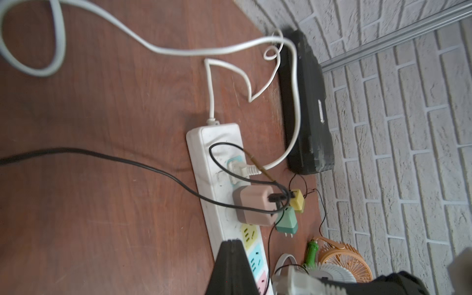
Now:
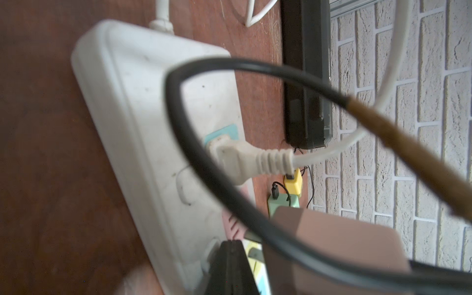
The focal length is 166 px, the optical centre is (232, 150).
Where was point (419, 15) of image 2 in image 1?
[396, 67]
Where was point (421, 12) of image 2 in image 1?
[397, 64]
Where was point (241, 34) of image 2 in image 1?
[250, 110]
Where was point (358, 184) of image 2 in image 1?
[367, 207]
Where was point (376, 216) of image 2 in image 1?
[389, 239]
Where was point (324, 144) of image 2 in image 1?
[316, 171]
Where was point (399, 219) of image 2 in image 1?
[412, 242]
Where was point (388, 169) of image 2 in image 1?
[393, 192]
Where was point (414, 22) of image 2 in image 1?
[393, 72]
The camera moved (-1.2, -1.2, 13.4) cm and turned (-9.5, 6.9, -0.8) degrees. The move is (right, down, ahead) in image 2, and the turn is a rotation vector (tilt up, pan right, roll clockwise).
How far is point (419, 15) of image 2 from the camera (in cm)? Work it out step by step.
Match in image 1: (396, 67)
Lens distortion: small, but non-square pixels can throw off triangulation
Depth by eye ≈ 46.3 cm
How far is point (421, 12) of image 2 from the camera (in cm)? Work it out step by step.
Match in image 1: (397, 64)
Lens distortion: small, but non-square pixels can throw off triangulation
Depth by eye ≈ 46.1 cm
